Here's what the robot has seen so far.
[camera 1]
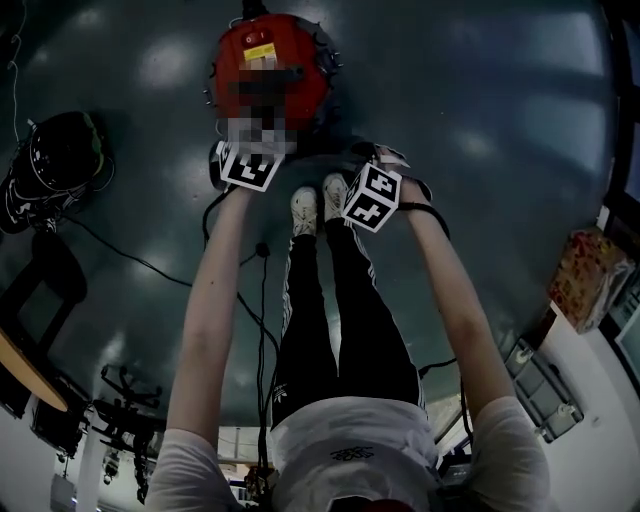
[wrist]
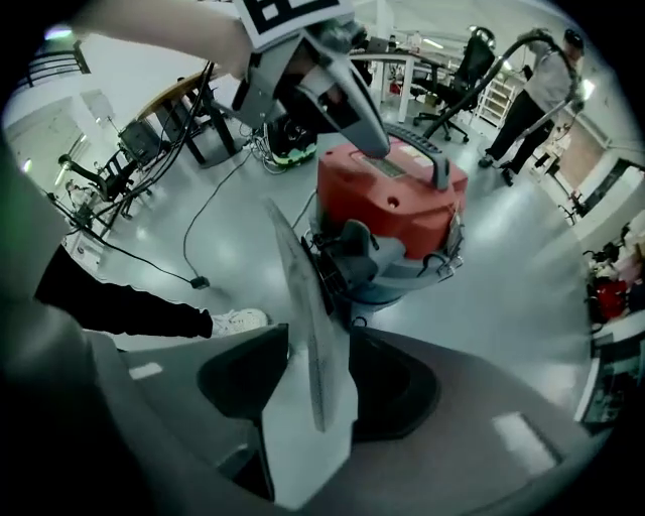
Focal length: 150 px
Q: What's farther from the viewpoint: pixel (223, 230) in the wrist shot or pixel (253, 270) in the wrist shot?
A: pixel (223, 230) in the wrist shot
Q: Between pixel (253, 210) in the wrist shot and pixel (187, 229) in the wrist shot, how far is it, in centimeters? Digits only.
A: 43.5
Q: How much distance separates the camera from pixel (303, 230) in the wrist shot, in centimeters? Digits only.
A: 64.3
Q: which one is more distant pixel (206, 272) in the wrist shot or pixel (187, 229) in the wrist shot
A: pixel (187, 229) in the wrist shot
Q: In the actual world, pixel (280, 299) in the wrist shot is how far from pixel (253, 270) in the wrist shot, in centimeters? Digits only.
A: 16.8
